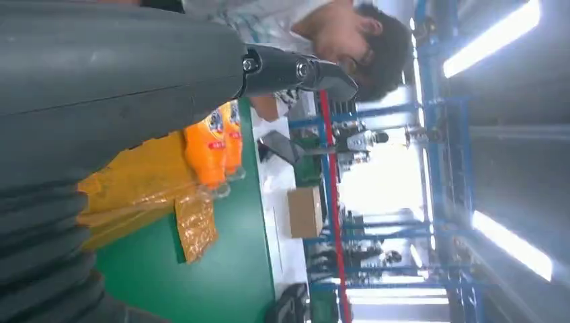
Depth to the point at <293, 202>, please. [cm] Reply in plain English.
The depth of the point at <293, 202> is 119.0 cm.
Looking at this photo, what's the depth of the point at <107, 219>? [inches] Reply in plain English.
The point at <107, 219> sits 13.7 in from the camera.
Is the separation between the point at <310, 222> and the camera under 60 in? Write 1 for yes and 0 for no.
1
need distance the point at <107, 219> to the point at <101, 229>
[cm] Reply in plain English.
In the real scene, the point at <107, 219> and the point at <101, 229> are separated by 1.3 cm, point to point.
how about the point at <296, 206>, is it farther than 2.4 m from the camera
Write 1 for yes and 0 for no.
0
